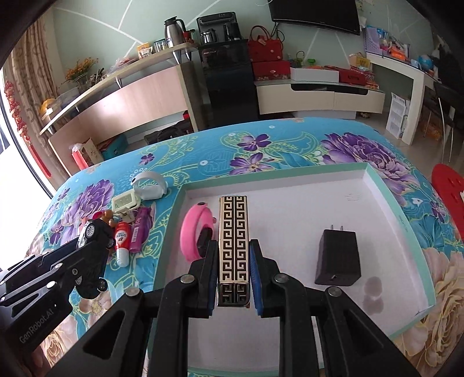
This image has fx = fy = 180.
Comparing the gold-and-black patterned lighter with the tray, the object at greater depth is the tray.
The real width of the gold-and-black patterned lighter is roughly 0.7 inches.
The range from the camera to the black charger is 5.1 inches.
